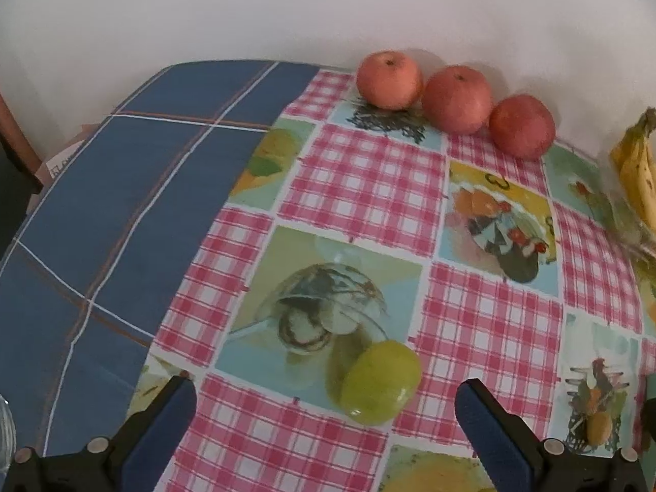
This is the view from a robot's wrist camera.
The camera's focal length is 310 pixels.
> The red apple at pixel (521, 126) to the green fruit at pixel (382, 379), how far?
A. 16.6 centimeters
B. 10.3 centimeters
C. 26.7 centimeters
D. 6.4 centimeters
C. 26.7 centimeters
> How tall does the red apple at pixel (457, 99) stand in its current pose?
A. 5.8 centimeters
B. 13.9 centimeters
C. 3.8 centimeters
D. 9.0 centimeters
A. 5.8 centimeters
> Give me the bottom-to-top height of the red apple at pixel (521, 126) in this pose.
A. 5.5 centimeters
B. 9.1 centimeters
A. 5.5 centimeters
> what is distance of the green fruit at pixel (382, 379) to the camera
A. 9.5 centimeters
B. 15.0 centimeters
B. 15.0 centimeters
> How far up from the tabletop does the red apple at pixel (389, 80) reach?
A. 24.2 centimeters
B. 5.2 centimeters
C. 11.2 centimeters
B. 5.2 centimeters
